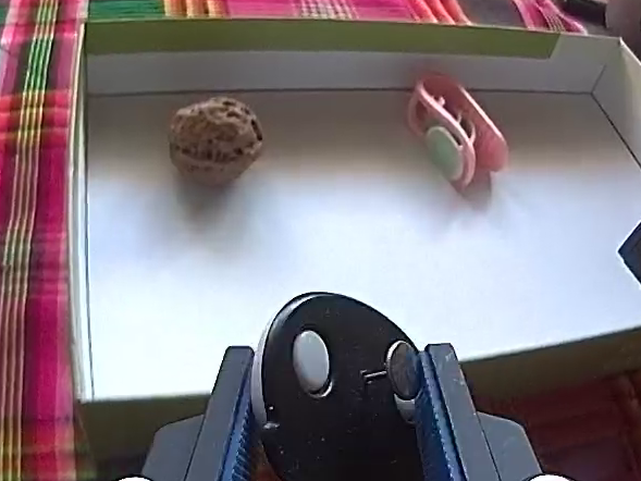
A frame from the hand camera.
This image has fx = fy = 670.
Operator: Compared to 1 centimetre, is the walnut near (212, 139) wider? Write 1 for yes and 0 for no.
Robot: 1
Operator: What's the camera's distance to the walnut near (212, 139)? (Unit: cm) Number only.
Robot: 21.3
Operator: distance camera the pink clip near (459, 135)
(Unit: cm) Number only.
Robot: 25.0
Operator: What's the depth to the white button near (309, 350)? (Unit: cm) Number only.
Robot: 10.9
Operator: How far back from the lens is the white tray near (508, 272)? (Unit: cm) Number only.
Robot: 23.2
